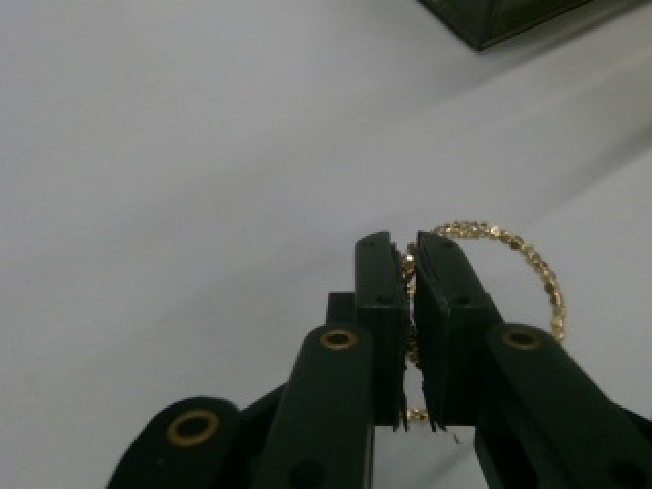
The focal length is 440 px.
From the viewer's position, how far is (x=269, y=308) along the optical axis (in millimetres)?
154

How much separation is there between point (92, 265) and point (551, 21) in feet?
0.81

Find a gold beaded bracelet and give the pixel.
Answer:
(496,267)

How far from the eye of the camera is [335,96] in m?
0.20

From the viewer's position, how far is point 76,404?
0.466 ft

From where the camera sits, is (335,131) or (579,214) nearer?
(579,214)

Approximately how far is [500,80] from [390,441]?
168 mm

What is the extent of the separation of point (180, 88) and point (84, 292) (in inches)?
3.96

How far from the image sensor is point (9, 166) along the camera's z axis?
187 millimetres

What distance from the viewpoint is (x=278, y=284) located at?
0.16 meters

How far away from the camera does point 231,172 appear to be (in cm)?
18.2

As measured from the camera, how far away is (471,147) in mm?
185

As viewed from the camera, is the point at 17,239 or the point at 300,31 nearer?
the point at 17,239

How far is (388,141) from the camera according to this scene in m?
0.19

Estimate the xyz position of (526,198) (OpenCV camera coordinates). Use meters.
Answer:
(0.081, -0.018, 0.172)

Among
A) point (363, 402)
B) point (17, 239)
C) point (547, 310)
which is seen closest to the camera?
point (363, 402)

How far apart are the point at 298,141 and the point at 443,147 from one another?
6.2 centimetres

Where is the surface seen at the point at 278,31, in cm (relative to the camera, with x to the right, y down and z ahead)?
(-2.4, -10.7, 22.4)

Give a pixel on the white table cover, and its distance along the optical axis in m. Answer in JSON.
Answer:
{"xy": [131, 153], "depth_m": 0.188}
